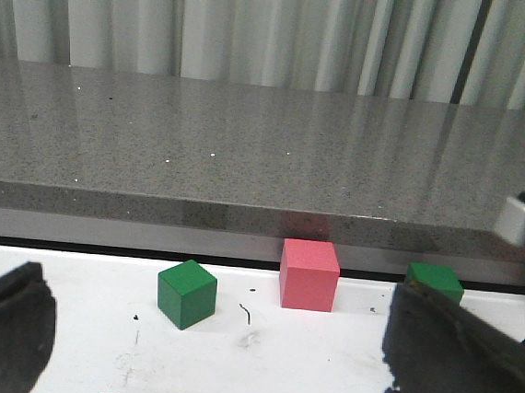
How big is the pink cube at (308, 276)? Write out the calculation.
Real span ≈ 7.9 cm
Opposite edges: (306, 308), (312, 241)
Span in pixels = √((312 - 306)² + (308 - 241)²) = 67 px
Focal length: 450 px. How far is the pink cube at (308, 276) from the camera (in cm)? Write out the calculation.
Depth = focal length × real span / span in pixels = 450 × 7.9 / 67 = 53.1 cm
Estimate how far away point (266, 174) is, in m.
0.643
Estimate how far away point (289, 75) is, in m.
1.129
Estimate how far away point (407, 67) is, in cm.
108.4
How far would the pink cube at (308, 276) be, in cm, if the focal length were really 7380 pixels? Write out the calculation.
Depth = focal length × real span / span in pixels = 7380 × 7.9 / 67 = 870.2 cm
